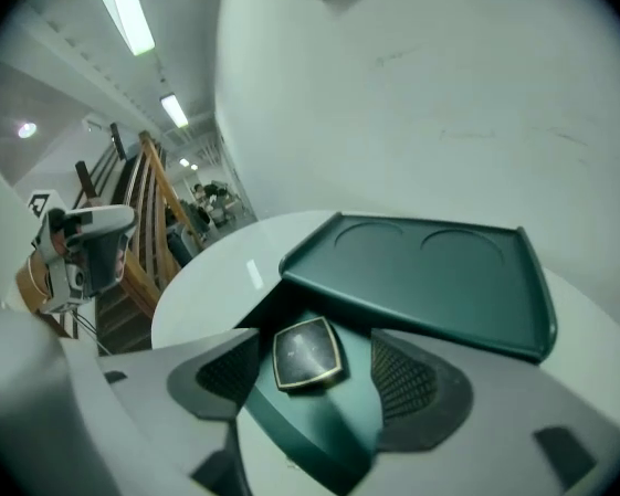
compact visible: Yes.
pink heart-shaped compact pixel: Can't see any pink heart-shaped compact.
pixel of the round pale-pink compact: No round pale-pink compact in view.
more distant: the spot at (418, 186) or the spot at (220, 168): The spot at (220, 168).
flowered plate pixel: Not in frame.
